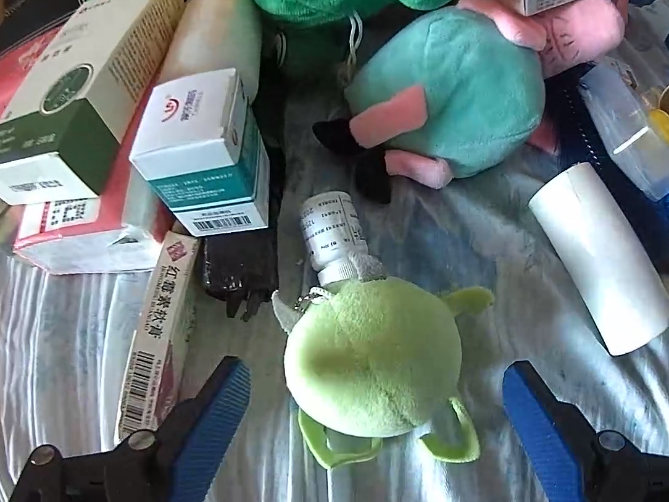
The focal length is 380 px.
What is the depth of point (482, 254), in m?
0.20
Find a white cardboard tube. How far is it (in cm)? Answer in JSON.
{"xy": [581, 218], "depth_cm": 17.9}
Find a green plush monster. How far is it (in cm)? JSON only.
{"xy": [372, 352], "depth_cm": 12.3}
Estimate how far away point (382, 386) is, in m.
0.12
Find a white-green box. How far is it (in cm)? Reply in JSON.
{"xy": [200, 154], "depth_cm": 10.9}
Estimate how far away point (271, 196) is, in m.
0.17
